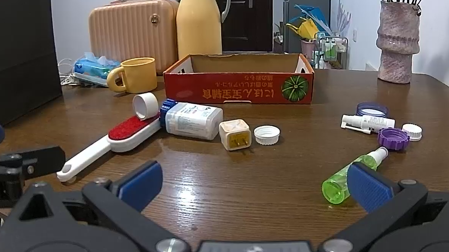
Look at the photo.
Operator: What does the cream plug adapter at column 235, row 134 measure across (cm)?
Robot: around 4.8 centimetres
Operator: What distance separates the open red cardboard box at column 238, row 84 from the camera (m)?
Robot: around 0.604 metres
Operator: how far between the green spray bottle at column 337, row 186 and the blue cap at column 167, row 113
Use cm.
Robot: around 30.2 centimetres
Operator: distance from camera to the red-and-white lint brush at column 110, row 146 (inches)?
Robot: around 15.9 inches
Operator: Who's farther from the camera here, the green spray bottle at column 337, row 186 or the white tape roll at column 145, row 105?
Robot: the white tape roll
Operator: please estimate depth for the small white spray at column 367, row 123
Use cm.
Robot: around 47.3 centimetres
